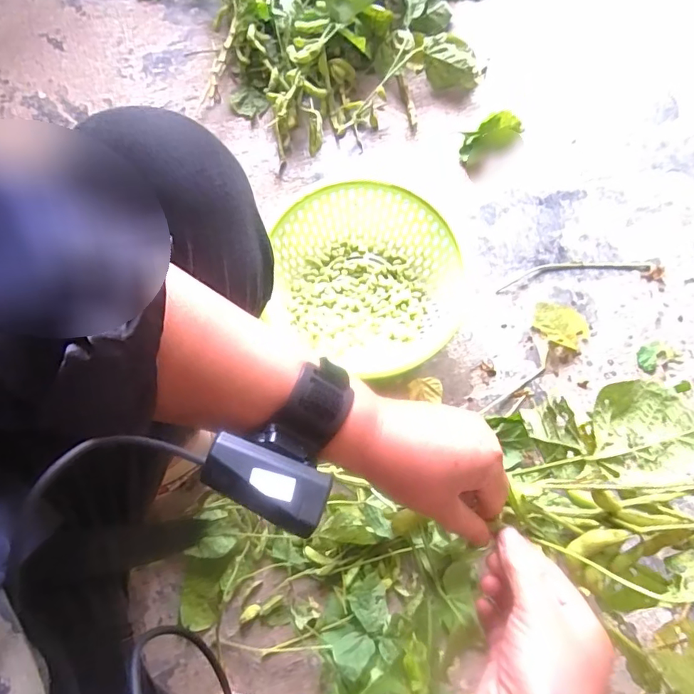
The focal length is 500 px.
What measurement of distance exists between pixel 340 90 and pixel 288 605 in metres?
0.774

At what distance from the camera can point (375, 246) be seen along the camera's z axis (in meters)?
0.765

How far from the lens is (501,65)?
858 millimetres

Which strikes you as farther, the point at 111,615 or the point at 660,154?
the point at 660,154

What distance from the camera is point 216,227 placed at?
0.325 m

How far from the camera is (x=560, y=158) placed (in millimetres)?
804

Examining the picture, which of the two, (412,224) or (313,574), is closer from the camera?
(313,574)

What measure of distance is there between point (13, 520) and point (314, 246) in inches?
22.50

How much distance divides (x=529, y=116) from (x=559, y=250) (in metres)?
0.240

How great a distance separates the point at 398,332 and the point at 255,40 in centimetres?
53.9

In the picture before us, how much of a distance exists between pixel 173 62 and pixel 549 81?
640 millimetres

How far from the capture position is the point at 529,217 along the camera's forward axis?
78.0 centimetres

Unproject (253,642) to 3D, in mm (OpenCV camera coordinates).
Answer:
(-118, 369, 608)

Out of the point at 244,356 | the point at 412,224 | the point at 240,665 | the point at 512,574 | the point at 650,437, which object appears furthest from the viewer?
the point at 412,224

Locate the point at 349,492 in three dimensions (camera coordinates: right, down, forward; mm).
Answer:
(2, 193, 654)

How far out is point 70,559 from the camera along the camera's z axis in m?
0.311

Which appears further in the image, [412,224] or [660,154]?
[660,154]

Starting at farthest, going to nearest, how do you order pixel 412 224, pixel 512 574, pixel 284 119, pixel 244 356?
pixel 284 119
pixel 412 224
pixel 512 574
pixel 244 356

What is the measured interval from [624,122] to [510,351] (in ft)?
1.443

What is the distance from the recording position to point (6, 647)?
20.3 cm

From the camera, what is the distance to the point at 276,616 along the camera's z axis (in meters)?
0.618

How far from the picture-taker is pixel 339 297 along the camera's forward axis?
0.716m

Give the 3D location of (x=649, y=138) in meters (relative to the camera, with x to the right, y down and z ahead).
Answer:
(0.485, -0.334, 0.817)
